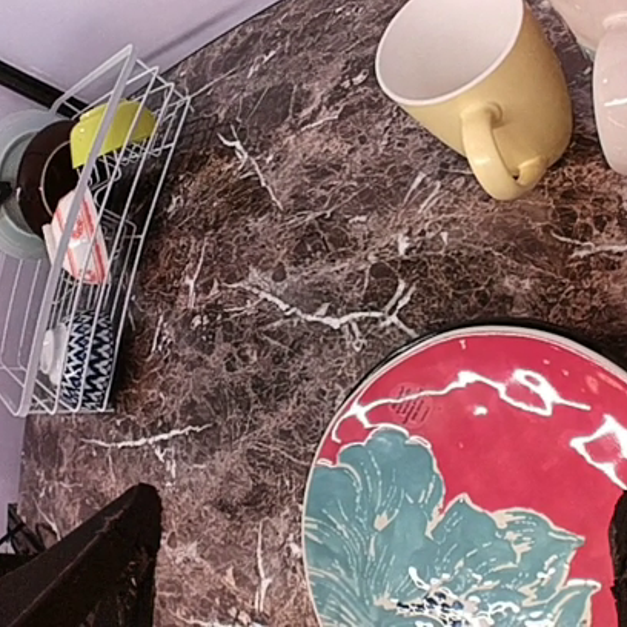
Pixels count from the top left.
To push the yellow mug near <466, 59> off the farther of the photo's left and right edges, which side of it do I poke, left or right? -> right
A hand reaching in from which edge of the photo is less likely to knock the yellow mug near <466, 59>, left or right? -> left
